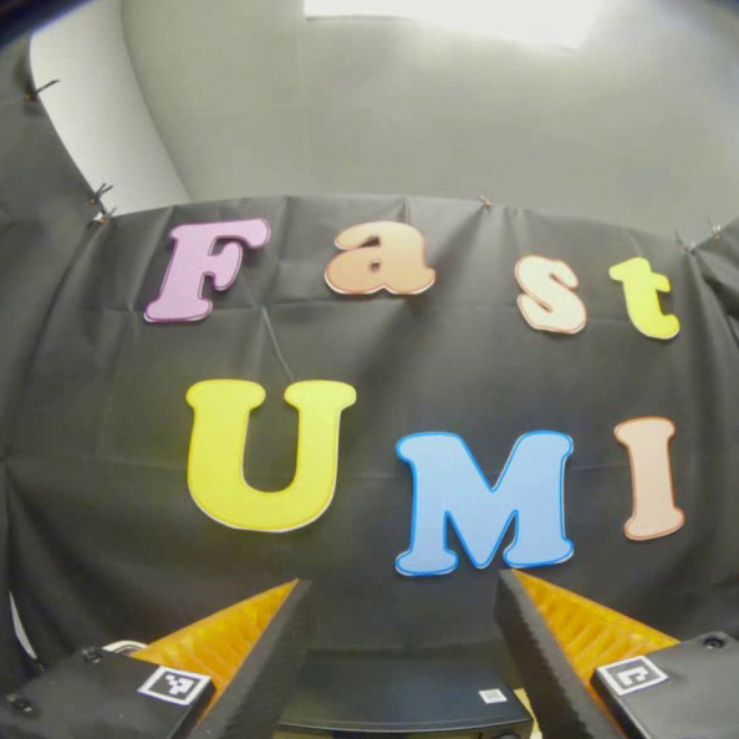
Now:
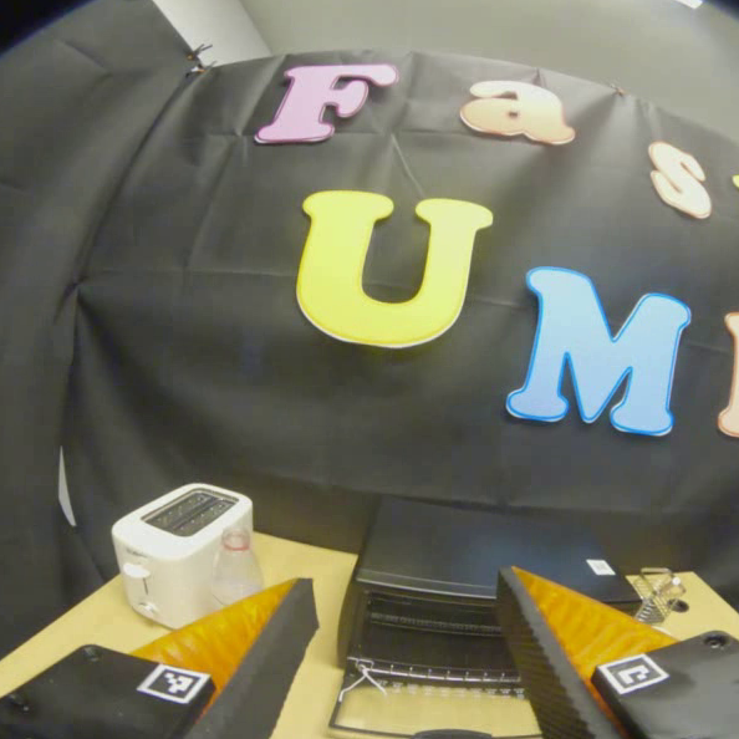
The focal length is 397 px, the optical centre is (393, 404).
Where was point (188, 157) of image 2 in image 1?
[87, 335]
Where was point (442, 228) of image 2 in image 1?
[309, 412]
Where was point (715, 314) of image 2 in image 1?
[602, 431]
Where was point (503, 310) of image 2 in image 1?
[378, 482]
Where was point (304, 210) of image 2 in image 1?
[188, 402]
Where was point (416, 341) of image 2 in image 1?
[298, 524]
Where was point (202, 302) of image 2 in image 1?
[111, 487]
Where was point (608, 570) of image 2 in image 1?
[501, 697]
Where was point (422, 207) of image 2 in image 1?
[290, 391]
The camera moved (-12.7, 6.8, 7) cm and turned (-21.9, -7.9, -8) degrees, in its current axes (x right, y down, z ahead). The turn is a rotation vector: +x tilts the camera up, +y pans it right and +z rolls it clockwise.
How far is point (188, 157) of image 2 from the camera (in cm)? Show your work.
In image 1: (87, 335)
Lens distortion: too large to triangulate
Estimated depth ≈ 65.5 cm
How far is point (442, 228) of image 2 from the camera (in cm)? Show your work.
In image 1: (309, 412)
Lens distortion: too large to triangulate
Estimated depth ≈ 68.3 cm
